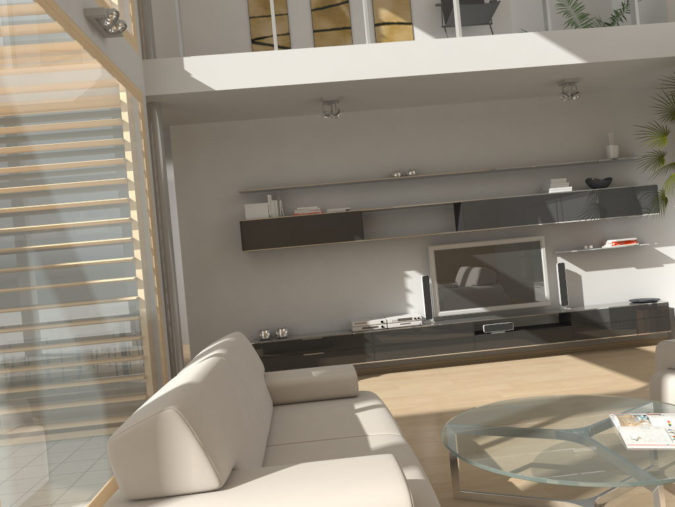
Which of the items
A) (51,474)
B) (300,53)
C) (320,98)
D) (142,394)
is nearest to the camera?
(51,474)

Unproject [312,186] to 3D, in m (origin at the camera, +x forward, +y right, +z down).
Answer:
(5.92, -0.25, -0.68)

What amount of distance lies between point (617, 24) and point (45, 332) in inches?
263

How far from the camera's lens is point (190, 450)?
170cm

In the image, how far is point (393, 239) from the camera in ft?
20.0

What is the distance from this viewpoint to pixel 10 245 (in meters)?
2.38

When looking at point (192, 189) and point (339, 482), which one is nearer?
point (339, 482)

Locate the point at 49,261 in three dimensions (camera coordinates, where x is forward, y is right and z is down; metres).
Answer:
(2.73, -1.35, 0.04)

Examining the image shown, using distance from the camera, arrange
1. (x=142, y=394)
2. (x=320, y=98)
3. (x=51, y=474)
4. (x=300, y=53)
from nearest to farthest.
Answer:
(x=51, y=474)
(x=142, y=394)
(x=300, y=53)
(x=320, y=98)

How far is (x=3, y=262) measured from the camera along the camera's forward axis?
2.32m

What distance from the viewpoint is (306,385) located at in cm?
327

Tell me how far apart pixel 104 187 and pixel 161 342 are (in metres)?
1.52

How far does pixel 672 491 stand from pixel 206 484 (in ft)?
7.30

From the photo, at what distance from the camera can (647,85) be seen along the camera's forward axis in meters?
6.11

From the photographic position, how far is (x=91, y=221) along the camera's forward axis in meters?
3.35

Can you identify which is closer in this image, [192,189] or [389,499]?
[389,499]

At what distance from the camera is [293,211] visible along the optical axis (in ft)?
19.8

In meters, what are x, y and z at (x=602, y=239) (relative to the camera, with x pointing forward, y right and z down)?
(6.22, 2.81, -0.15)

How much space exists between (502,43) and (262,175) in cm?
260

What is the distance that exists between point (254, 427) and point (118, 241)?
1.95 metres

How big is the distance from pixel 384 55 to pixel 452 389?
114 inches

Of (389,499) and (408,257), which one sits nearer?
(389,499)

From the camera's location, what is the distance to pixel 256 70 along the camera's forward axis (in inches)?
194
